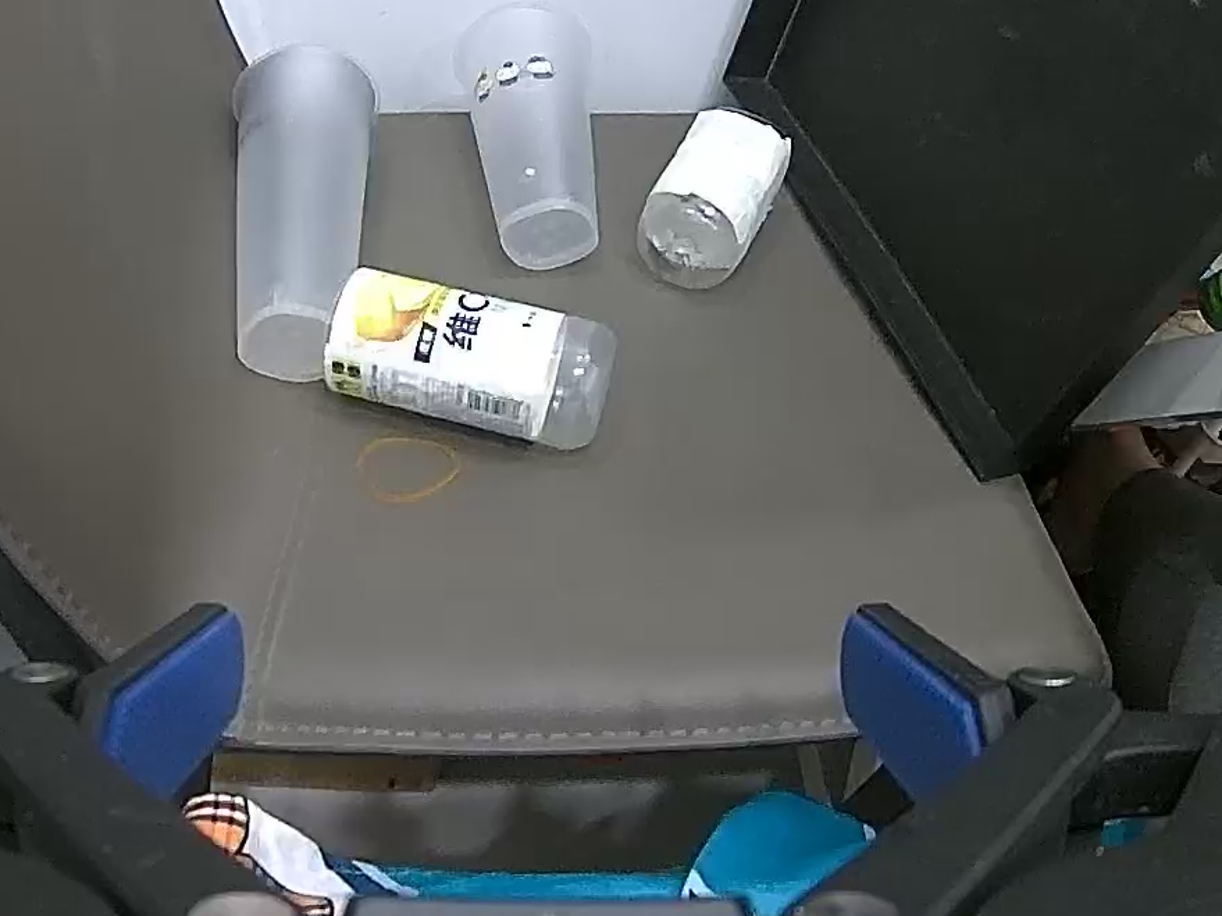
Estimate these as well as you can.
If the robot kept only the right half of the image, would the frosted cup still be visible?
no

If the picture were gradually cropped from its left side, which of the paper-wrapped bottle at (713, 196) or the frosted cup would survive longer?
the paper-wrapped bottle

